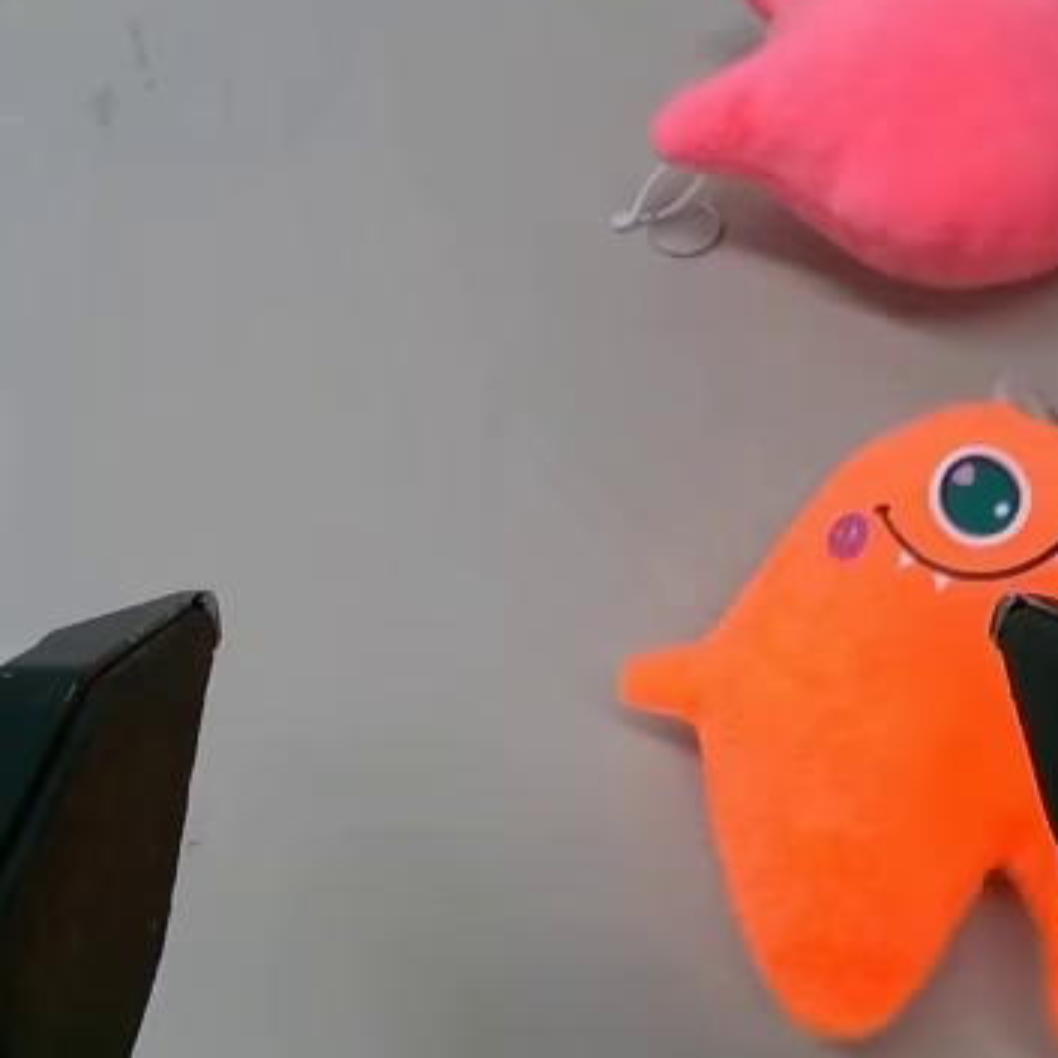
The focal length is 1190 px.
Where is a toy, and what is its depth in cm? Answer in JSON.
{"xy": [954, 708], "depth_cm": 18.5}
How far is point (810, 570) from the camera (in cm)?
19.9
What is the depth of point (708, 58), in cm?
31.4
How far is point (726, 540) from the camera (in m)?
0.246
